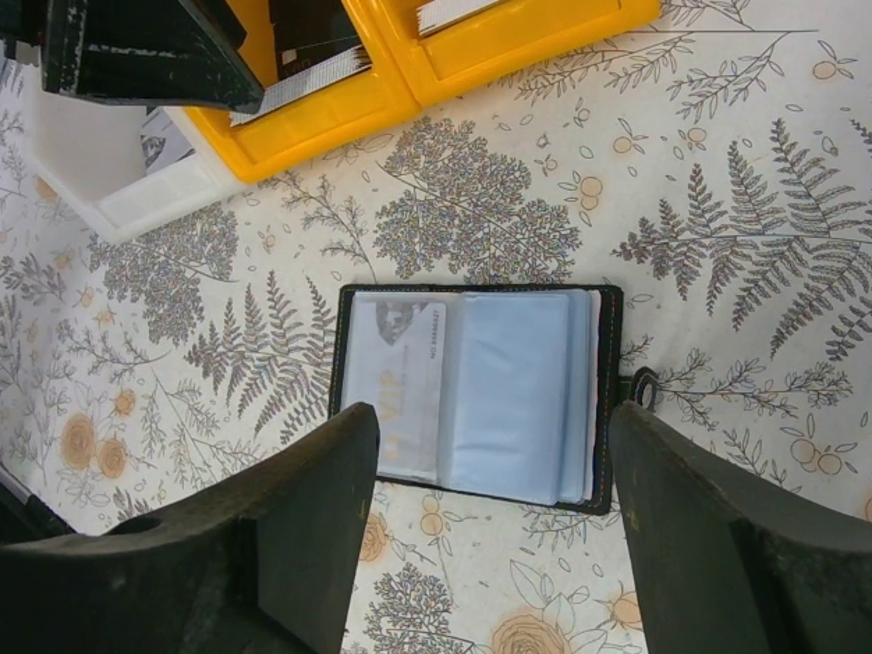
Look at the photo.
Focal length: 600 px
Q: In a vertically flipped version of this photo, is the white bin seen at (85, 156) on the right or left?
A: left
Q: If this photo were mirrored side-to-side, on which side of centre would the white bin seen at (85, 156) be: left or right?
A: right
